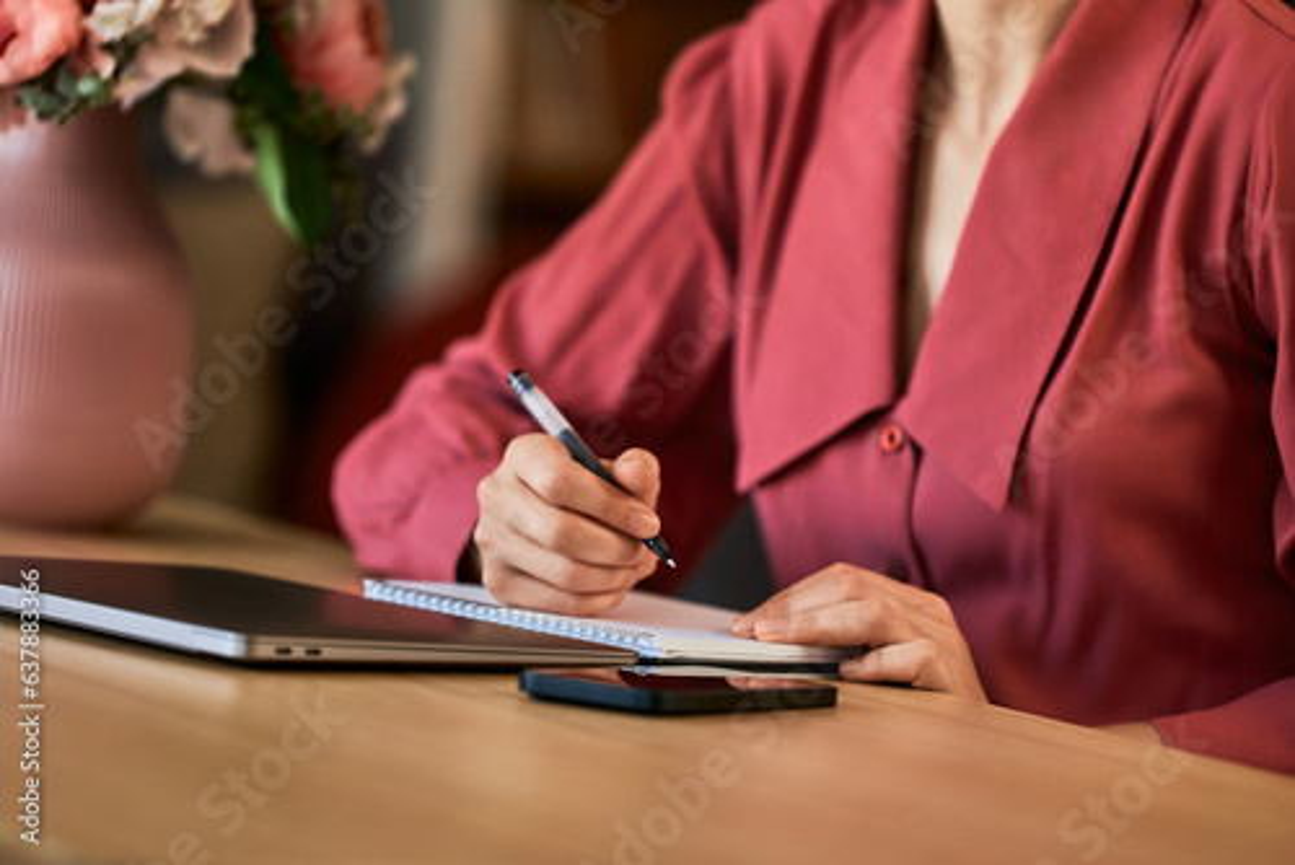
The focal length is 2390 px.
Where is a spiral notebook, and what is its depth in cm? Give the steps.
Position in the image: (620, 628)
Opposite edges: (366, 586), (853, 653)
Size in pixels = sqrt((853 - 366)^2 + (653 - 586)^2) = 492 px
Real size: about 24.2 cm
Depth = focal length * real size / size in pixels = 2390 * 24.2 / 492 = 117.6 cm
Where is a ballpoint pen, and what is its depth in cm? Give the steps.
Position in the image: (573, 444)
Opposite edges: (514, 371), (674, 565)
Size in pixels = sqrt((674 - 514)^2 + (565 - 371)^2) = 251 px
Real size: about 13.4 cm
Depth = focal length * real size / size in pixels = 2390 * 13.4 / 251 = 127.6 cm
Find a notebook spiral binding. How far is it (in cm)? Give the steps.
Position in the image: (516, 617)
Opposite edges: (366, 589), (656, 646)
Size in pixels = sqrt((656 - 366)^2 + (646 - 589)^2) = 296 px
Real size: about 13.9 cm
Depth = focal length * real size / size in pixels = 2390 * 13.9 / 296 = 112.2 cm
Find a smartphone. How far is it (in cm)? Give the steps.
Position in the image: (677, 692)
Opposite edges: (521, 685), (835, 697)
Size in pixels = sqrt((835 - 521)^2 + (697 - 685)^2) = 314 px
Real size: about 13.4 cm
Depth = focal length * real size / size in pixels = 2390 * 13.4 / 314 = 102.0 cm
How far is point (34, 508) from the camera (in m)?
1.506
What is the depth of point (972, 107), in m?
1.495
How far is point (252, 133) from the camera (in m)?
1.580
